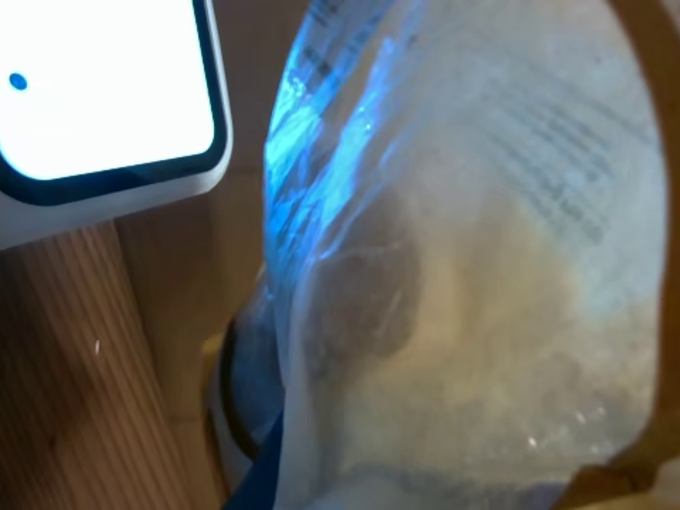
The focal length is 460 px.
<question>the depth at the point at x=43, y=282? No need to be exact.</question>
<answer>Roughly 19 centimeters.</answer>
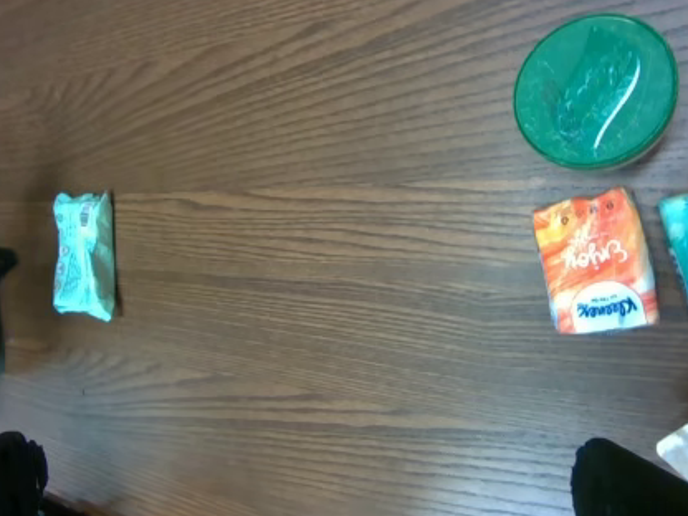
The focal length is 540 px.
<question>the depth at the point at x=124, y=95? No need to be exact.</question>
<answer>Roughly 50 centimeters.</answer>
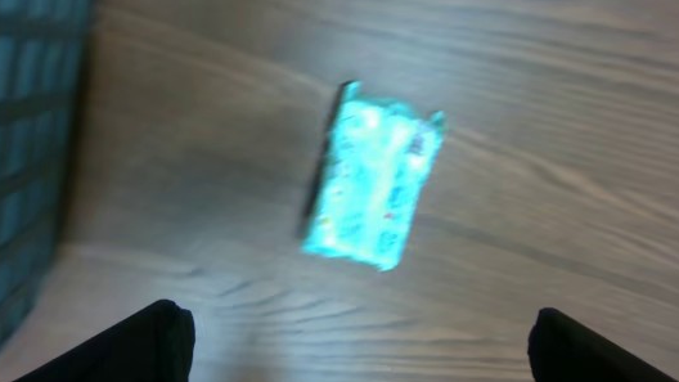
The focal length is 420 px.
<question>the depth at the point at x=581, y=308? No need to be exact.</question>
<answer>Roughly 37 centimeters.</answer>
